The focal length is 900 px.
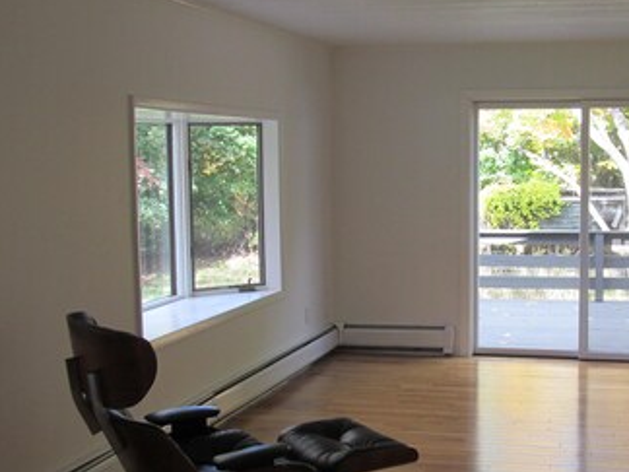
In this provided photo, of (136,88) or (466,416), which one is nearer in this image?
(136,88)

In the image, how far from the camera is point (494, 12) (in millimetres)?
5105

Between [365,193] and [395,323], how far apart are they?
107cm

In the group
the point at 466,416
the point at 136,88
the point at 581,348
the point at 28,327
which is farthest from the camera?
the point at 581,348

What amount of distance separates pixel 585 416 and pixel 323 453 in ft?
7.44

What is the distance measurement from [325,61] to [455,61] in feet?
3.34

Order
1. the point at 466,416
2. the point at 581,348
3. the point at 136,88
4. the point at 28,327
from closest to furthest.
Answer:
the point at 28,327 → the point at 136,88 → the point at 466,416 → the point at 581,348

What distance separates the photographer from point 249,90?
5.72m

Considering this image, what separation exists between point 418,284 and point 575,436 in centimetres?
247

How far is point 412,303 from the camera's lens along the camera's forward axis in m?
7.15

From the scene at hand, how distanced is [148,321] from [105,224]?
3.59 feet

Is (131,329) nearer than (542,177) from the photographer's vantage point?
Yes

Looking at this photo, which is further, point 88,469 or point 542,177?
point 542,177

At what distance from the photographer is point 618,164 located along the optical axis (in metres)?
6.63

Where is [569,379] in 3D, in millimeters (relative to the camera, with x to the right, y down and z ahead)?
(1787, 1009, 6123)

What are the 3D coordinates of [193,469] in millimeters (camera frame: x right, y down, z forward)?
(-400, 781, 3082)

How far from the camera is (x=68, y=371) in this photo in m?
3.34

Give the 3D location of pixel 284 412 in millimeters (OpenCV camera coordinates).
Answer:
(-176, 1082, 5557)

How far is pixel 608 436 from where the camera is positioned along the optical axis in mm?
4831

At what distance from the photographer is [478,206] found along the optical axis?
23.1 feet

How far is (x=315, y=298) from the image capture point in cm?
697

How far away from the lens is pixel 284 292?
20.8ft

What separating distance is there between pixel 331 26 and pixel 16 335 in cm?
312
